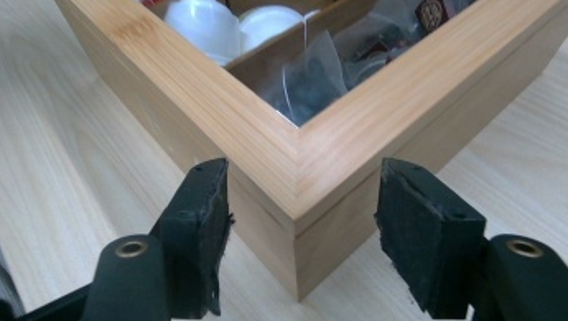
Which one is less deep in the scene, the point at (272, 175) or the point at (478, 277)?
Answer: the point at (478, 277)
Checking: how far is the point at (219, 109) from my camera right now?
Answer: 12.3 cm
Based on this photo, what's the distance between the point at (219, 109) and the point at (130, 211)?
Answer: 11.2 cm
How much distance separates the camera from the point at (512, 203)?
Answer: 19.3 cm
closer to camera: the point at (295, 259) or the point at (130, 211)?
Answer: the point at (295, 259)
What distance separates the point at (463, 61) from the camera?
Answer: 13.3 cm
